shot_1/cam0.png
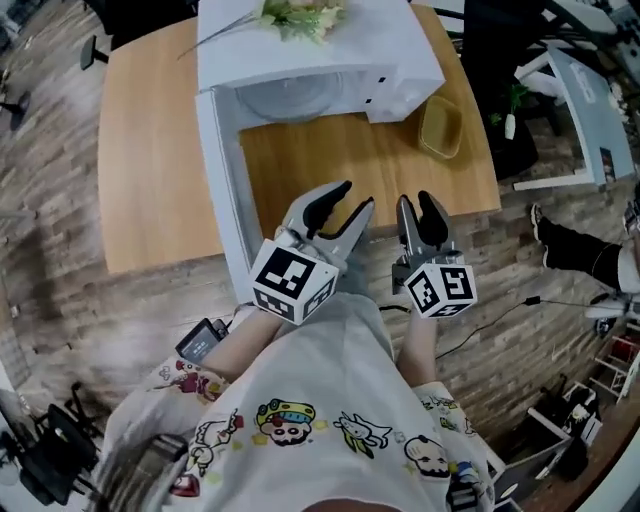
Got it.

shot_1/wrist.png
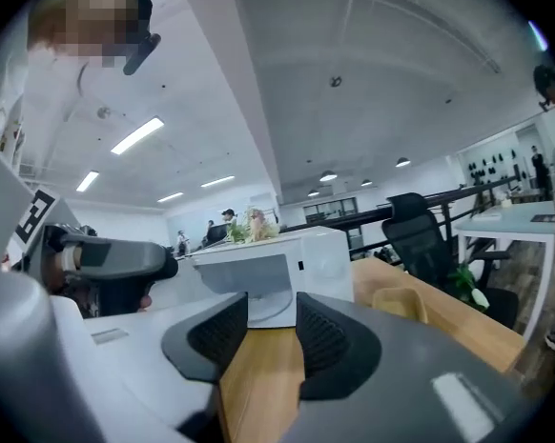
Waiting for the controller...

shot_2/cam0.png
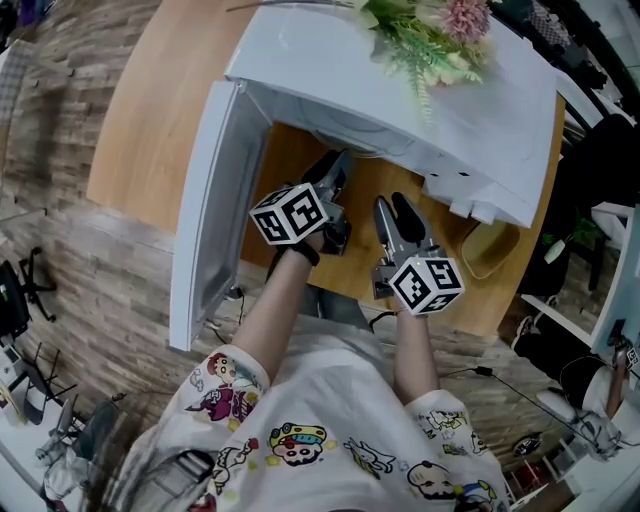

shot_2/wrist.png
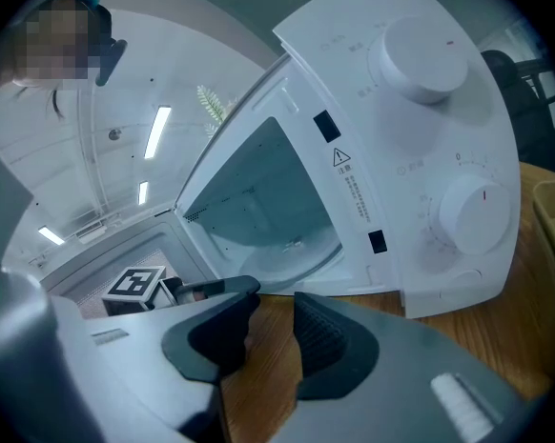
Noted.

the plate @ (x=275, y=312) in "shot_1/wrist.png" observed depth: 0.38 m
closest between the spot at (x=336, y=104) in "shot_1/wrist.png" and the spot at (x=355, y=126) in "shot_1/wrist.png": The spot at (x=336, y=104) in "shot_1/wrist.png"
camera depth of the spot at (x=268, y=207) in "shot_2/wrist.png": 0.48 m
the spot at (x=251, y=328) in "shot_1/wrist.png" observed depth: 0.37 m
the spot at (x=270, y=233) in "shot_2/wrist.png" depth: 0.46 m
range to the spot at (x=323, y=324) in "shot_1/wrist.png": 0.07 m
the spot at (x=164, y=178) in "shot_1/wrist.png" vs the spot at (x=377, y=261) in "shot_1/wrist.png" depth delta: 3.06 m
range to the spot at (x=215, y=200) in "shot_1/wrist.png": 5.00 m
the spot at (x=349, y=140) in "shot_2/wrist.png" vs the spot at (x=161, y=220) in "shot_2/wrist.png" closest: The spot at (x=349, y=140) in "shot_2/wrist.png"
